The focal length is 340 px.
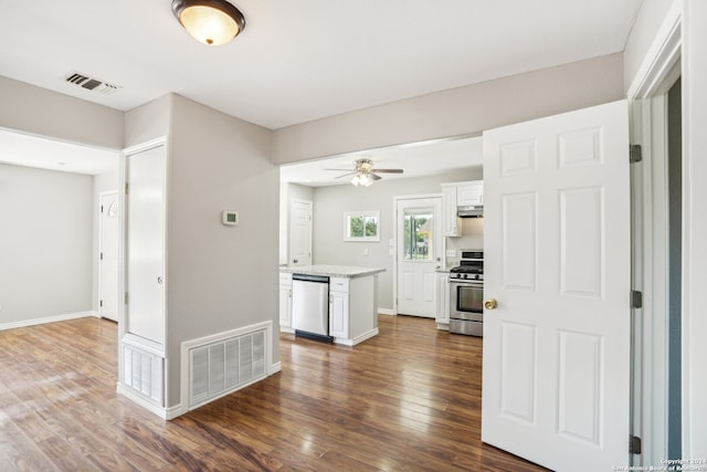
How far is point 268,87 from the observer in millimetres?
2543

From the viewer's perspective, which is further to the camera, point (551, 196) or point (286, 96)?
point (286, 96)

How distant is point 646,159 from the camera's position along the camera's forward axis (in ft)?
5.83

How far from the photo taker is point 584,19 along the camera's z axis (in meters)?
1.73

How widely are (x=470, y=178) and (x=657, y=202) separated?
400 centimetres

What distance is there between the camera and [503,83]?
7.66ft

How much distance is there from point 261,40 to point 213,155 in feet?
4.20

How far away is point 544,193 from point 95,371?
171 inches

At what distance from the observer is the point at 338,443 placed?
228 cm

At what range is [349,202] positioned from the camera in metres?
6.77

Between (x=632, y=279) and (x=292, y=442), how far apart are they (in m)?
2.24

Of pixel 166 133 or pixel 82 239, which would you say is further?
pixel 82 239

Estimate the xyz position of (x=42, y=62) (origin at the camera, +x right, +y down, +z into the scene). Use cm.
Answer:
(-195, -109, 216)

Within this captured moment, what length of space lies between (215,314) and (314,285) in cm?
177

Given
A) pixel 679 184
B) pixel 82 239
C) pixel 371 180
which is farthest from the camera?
pixel 82 239

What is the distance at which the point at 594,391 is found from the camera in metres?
1.86

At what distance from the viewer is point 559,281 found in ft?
6.43

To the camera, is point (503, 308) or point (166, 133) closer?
point (503, 308)

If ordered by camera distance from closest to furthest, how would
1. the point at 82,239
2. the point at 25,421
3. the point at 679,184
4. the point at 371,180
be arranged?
the point at 679,184, the point at 25,421, the point at 371,180, the point at 82,239

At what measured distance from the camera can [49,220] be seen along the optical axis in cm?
552

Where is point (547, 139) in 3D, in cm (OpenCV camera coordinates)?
(112, -56, 199)

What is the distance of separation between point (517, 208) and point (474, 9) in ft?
3.64

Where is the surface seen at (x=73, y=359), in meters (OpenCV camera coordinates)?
(-3.13, 1.38, 3.85)
